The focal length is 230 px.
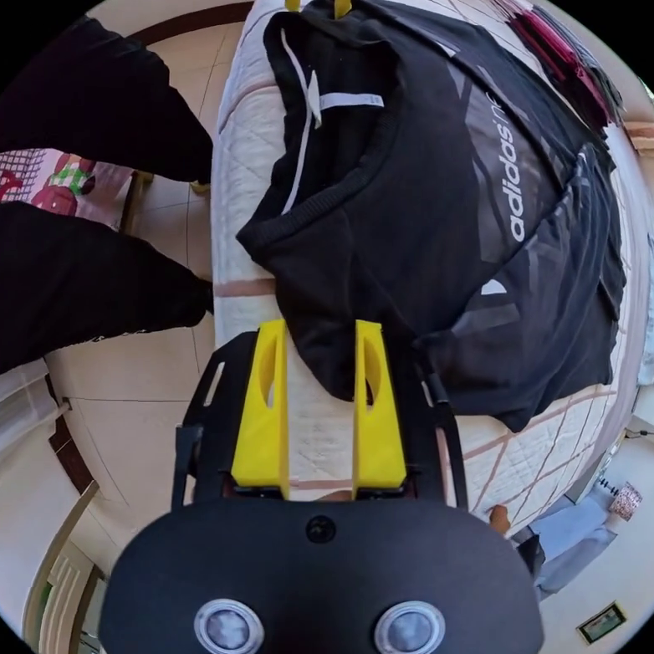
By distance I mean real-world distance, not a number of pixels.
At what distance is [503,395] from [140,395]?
1.023 m

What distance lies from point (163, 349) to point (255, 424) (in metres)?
0.823

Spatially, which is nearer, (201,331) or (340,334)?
(340,334)

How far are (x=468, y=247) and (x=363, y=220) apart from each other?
0.093 meters

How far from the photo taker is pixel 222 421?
0.070 metres

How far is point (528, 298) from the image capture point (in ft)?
0.540

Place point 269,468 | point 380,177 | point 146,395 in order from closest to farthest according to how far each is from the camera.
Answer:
point 269,468, point 380,177, point 146,395

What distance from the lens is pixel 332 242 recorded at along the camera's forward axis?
0.459 feet

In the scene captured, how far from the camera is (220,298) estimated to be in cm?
17.2

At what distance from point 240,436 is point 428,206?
0.187m

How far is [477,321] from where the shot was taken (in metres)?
0.157

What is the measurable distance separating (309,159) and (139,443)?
1109mm

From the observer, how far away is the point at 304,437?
0.588 ft

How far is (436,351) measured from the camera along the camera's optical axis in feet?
0.505

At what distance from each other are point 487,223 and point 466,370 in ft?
0.425

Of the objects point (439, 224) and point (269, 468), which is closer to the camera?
point (269, 468)

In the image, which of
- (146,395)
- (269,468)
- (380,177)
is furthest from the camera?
(146,395)

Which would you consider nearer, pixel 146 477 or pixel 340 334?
pixel 340 334

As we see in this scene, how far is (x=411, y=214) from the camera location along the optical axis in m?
0.154

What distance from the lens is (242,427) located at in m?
0.069

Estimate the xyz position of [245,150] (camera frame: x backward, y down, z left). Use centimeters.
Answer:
(-14.8, -13.9, 6.2)

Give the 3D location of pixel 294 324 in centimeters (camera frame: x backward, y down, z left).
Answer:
(-15.8, -0.2, 2.2)

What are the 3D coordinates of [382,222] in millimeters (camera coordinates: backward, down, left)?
(-150, -72, -38)
